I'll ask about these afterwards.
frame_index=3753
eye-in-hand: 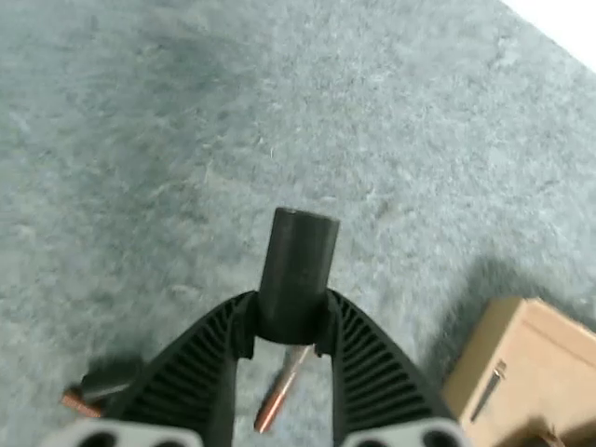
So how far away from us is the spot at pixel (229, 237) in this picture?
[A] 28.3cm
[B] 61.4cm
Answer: [A] 28.3cm
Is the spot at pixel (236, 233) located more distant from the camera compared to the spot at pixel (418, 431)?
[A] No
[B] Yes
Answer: [B] Yes
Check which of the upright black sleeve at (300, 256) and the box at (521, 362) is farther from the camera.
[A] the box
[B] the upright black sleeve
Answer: [A] the box
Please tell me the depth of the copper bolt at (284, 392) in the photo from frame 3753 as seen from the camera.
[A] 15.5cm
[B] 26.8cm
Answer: [B] 26.8cm
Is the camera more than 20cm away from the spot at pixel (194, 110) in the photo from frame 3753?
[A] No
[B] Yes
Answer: [B] Yes
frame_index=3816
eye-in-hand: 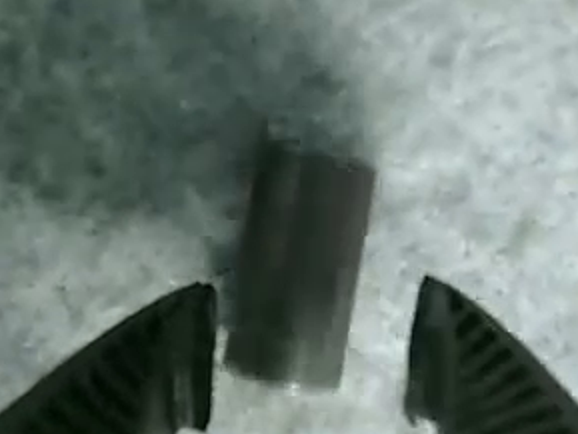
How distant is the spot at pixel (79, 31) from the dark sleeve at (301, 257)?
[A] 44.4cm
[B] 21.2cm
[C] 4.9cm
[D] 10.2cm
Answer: [C] 4.9cm
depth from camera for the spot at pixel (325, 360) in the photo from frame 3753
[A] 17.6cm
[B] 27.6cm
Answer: [B] 27.6cm
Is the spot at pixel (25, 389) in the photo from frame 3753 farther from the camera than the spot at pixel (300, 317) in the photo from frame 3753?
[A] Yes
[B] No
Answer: [A] Yes
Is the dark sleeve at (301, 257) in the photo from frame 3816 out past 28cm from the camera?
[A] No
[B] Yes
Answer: [A] No
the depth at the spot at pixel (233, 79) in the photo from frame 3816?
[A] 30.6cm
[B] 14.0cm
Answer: [B] 14.0cm
